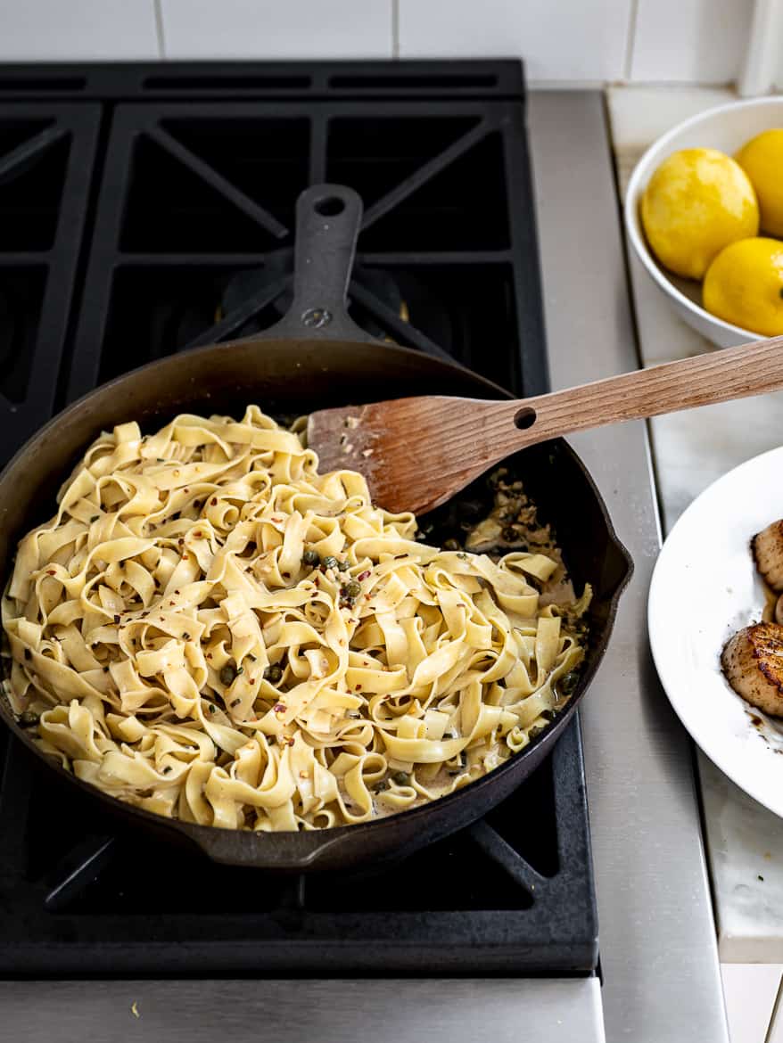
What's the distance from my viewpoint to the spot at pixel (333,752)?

87.3 centimeters

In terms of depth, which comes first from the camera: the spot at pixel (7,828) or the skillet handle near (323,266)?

the spot at pixel (7,828)

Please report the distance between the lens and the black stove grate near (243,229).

116.1 centimeters

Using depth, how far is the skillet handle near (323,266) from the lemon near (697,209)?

21.7 centimeters

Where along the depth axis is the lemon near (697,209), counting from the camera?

103.7 centimeters

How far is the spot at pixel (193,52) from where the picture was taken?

118.0 centimeters

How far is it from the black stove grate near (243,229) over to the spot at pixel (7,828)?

45.8 centimeters

